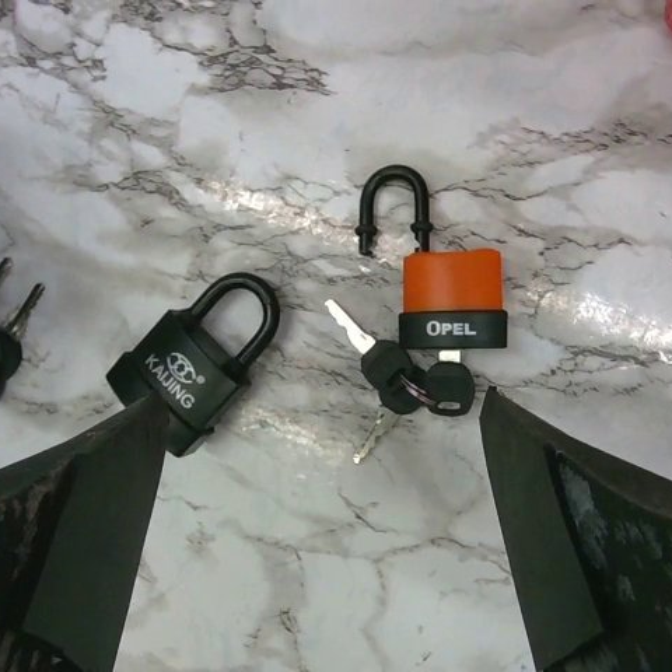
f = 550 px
Within the frame, could more equal-width items be lined up side by side to the right of the black padlock located at (178, 363) than to its left?
Yes.
Turn this photo 90° to the right: does the key located at (387, 419) end up above or below the black padlock located at (178, 363)?
Below.
